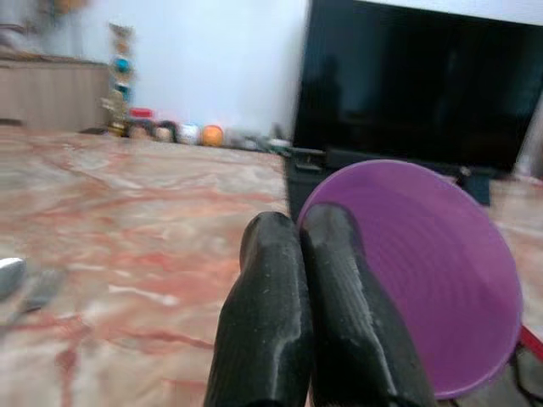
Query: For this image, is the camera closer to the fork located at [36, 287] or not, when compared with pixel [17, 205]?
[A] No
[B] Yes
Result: B
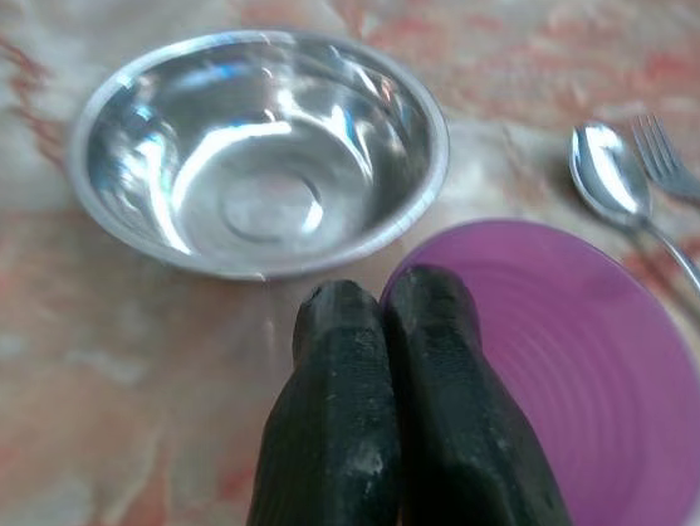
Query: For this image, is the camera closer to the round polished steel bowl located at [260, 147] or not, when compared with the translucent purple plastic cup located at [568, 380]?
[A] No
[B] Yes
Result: A
